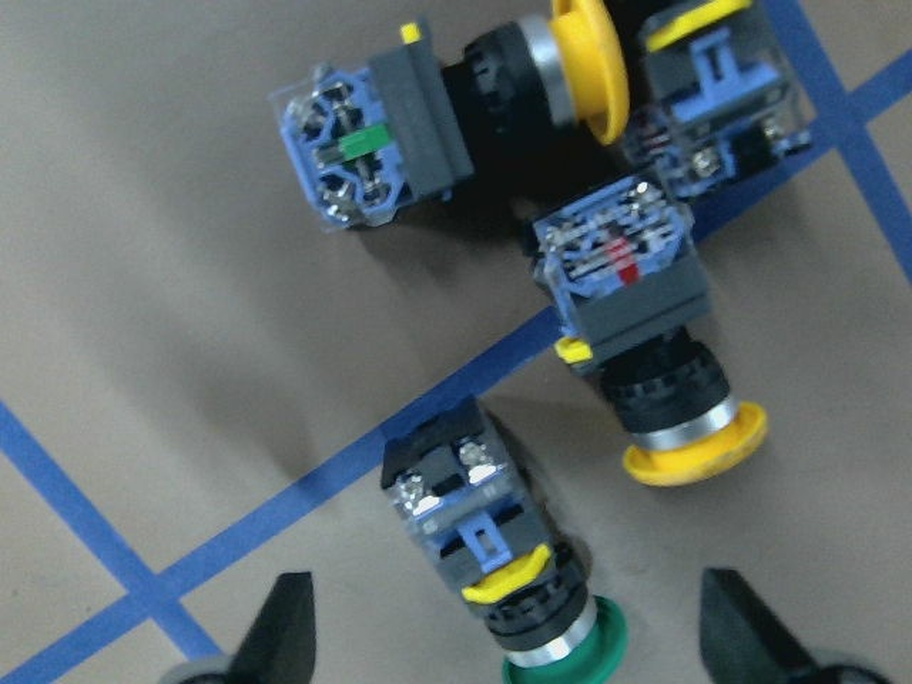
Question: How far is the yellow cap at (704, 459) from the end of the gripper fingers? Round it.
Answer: roughly 6 centimeters

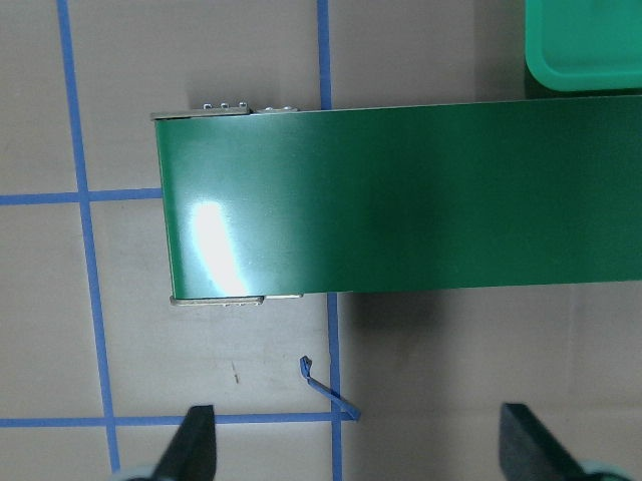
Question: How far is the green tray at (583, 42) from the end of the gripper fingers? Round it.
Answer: roughly 42 centimeters

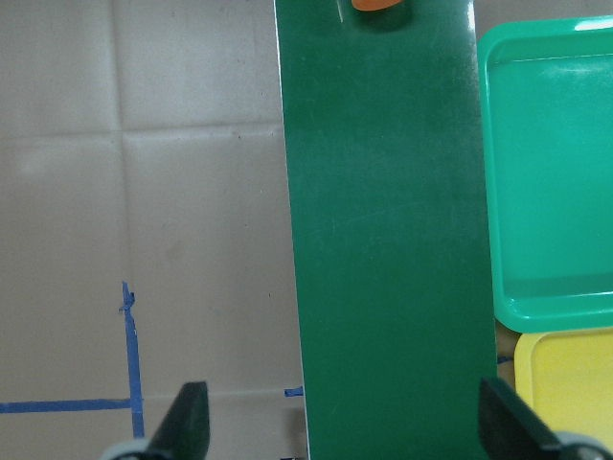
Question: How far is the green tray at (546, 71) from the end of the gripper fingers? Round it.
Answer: roughly 37 centimeters

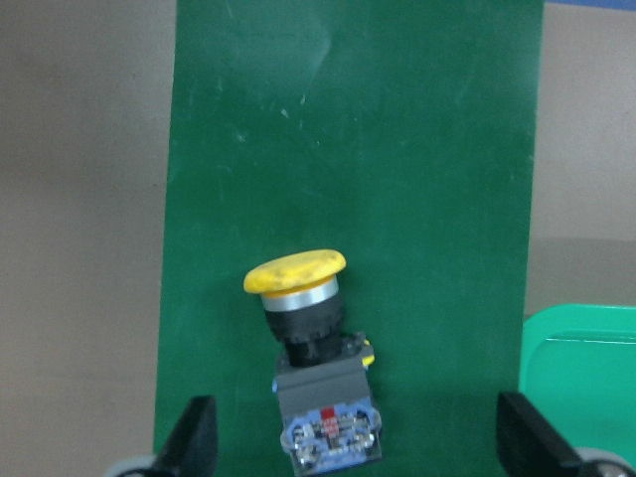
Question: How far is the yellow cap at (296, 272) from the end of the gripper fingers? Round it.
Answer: roughly 5 centimeters

